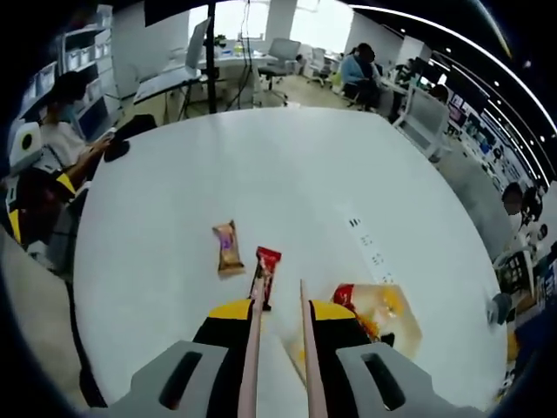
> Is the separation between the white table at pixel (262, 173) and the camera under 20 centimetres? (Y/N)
N.
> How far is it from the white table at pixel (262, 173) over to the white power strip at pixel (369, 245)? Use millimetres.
About 254 millimetres.
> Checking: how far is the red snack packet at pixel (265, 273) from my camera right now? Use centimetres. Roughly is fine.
About 25 centimetres.
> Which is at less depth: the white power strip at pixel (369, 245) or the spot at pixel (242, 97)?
The white power strip at pixel (369, 245).
